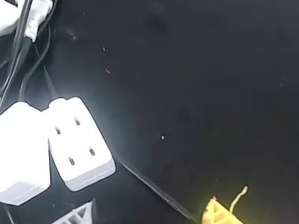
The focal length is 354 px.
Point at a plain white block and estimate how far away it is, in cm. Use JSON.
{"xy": [17, 154], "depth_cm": 18.5}
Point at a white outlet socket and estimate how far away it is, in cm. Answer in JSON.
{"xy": [80, 143], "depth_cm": 19.7}
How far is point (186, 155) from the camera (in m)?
0.249
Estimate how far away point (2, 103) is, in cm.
22.5
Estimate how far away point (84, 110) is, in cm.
20.9
